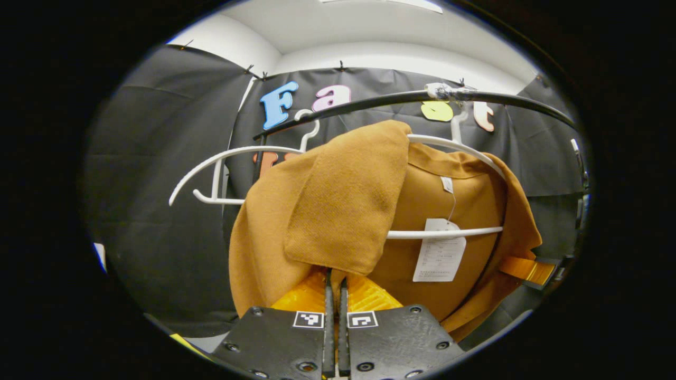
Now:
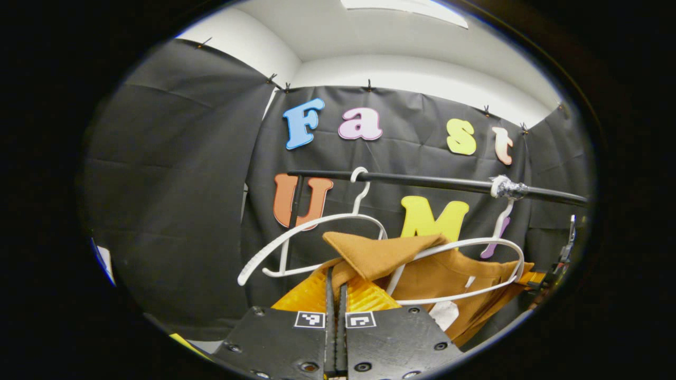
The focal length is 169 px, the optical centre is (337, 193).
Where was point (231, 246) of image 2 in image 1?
[214, 229]
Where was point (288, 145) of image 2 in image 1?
[265, 126]
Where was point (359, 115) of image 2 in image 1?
[331, 92]
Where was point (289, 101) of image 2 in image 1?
[266, 87]
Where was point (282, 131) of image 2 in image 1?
[260, 114]
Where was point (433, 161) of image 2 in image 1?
hidden
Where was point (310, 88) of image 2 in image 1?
[286, 74]
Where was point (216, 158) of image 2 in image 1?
[197, 144]
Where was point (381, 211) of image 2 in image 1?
hidden
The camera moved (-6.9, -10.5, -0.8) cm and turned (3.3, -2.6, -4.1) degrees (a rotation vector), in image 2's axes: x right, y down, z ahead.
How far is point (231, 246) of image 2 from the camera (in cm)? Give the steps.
Match in image 1: (214, 229)
Lens distortion: too large to triangulate
Estimated depth ~ 73.6 cm
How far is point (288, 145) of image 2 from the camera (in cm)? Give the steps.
Match in image 1: (265, 126)
Lens distortion: too large to triangulate
Estimated depth ~ 86.2 cm
